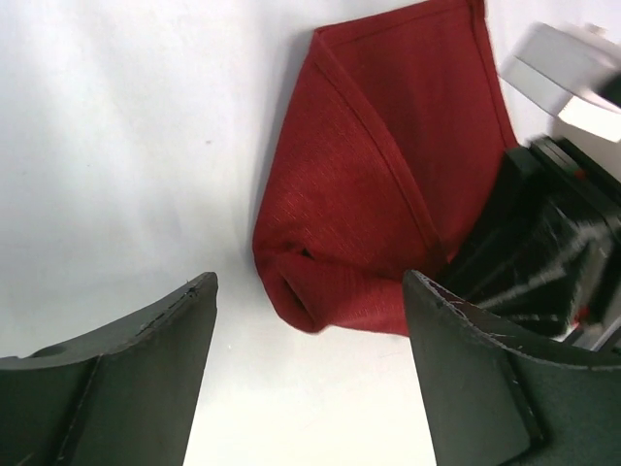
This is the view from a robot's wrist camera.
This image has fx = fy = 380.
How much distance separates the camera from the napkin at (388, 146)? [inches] 9.1 in
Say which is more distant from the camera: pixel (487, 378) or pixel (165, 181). Pixel (165, 181)
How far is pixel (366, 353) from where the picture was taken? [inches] 9.3 in
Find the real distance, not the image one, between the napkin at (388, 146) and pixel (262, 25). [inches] 3.8 in
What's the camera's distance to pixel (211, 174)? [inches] 6.9 in
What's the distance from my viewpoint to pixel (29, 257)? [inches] 5.4 in
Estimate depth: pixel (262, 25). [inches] 7.5 in
